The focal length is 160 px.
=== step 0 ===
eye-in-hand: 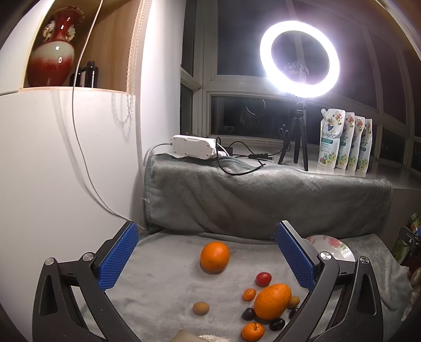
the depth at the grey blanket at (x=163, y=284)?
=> 10.7 inches
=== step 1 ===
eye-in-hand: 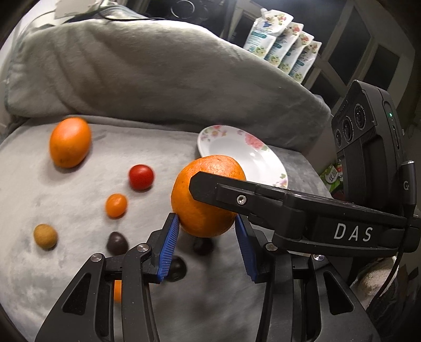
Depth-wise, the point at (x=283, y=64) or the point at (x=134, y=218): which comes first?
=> The point at (x=134, y=218)
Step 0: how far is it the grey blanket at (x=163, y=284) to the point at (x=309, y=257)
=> 12.4 inches
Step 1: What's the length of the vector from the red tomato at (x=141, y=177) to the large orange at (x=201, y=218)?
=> 4.1 inches
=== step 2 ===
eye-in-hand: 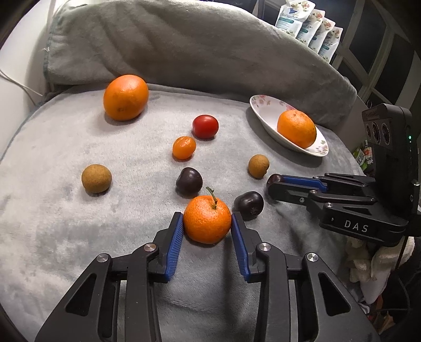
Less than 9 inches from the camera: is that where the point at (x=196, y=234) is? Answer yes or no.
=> Yes
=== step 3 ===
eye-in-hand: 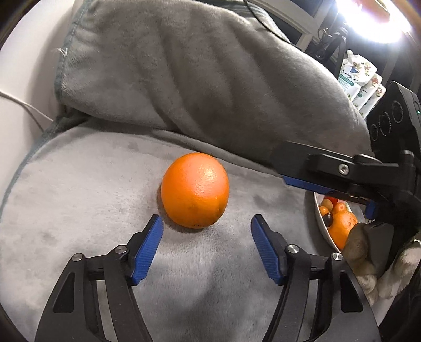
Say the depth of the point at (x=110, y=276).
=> 2.1 inches
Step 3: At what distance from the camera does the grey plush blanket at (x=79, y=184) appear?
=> 5.0 inches
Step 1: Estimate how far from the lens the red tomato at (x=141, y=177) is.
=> 7.0 inches
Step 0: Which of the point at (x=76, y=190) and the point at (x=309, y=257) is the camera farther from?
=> The point at (x=76, y=190)
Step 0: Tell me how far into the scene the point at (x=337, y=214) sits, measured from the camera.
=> 13.3 inches
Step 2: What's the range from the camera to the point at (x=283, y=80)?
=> 11.2 inches
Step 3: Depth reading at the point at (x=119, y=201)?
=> 5.5 inches
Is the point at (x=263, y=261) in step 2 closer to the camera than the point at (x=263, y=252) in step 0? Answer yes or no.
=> Yes
